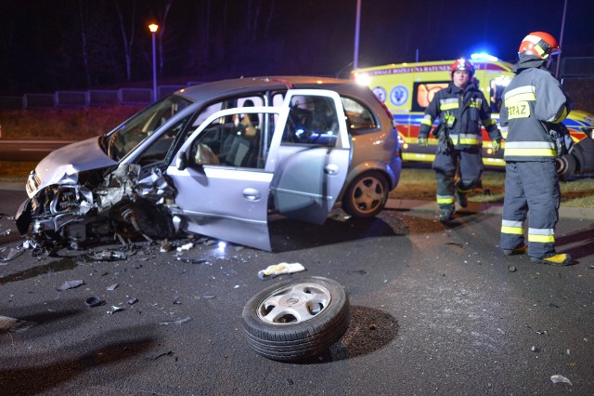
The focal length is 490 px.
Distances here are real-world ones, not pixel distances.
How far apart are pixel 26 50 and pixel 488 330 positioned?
4418 centimetres

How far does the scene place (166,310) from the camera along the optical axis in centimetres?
392

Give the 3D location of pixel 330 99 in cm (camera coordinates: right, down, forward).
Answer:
(40, -115, 582)

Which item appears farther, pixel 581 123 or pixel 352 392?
pixel 581 123

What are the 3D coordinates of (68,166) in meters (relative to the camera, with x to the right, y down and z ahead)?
(-2.33, -0.32, 5.04)

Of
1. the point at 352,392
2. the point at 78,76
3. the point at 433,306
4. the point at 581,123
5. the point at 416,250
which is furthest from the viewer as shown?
the point at 78,76

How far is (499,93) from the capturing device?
9.11m

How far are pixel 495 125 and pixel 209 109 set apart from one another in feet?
11.4

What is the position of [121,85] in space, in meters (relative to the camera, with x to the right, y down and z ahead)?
(-12.80, -8.14, 36.00)

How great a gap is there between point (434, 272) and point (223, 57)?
41325 millimetres

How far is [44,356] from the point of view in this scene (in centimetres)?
324

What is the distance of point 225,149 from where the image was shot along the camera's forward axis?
5.75 metres

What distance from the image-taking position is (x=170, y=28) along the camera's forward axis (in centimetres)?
4247

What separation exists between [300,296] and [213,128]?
106 inches

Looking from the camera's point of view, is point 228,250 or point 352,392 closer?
point 352,392

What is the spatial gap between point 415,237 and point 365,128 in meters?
1.48

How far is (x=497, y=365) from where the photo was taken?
303 centimetres

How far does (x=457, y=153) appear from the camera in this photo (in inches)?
247

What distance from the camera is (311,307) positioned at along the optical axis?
11.6 ft

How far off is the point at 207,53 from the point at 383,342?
42584 millimetres

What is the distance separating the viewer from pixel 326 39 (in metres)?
45.5

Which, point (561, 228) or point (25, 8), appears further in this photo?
point (25, 8)

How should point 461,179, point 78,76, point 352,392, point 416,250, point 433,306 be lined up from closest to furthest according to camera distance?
point 352,392
point 433,306
point 416,250
point 461,179
point 78,76
